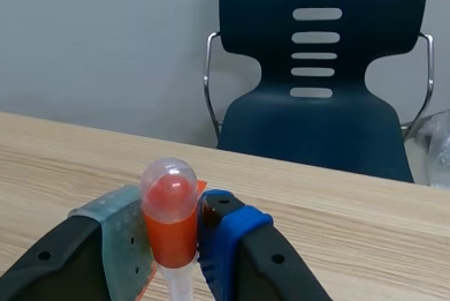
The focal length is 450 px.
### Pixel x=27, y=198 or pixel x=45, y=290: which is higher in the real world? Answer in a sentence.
The one that's higher is pixel x=45, y=290.

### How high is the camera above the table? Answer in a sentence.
The camera is 14.4 inches above the table.

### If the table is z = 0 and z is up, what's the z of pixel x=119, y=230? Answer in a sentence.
Pixel x=119, y=230 is 11.5 inches above the table.

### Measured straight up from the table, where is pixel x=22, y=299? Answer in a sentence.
Relative to the table, the height of pixel x=22, y=299 is 12.1 inches.

